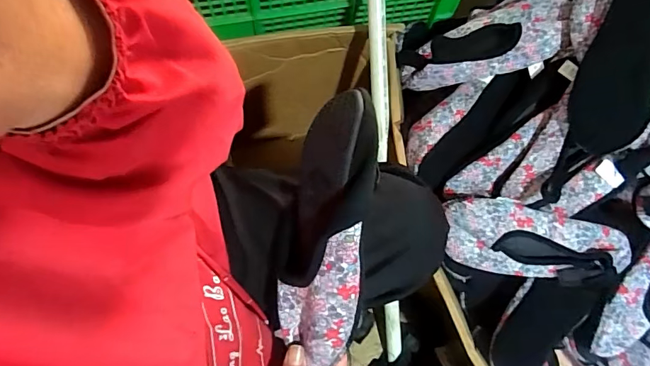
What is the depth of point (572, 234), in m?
0.57
